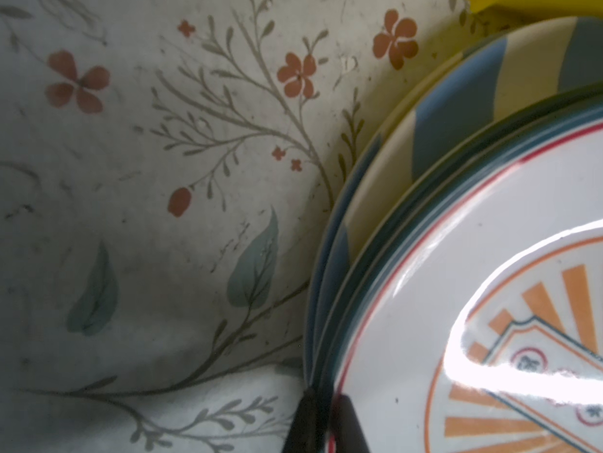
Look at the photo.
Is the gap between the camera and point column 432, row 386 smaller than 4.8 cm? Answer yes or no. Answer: no
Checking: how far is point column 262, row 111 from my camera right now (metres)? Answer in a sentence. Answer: The camera sees point column 262, row 111 at a depth of 0.100 m.
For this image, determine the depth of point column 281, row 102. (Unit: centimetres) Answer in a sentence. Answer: From where the picture was taken, point column 281, row 102 is about 10.1 cm away.
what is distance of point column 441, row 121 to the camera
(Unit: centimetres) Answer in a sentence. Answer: Looking through the camera, point column 441, row 121 is about 9.9 cm away.
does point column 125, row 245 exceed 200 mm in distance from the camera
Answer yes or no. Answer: no
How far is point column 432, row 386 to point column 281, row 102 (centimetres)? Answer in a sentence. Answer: Point column 432, row 386 and point column 281, row 102 sit about 9.7 cm from each other.
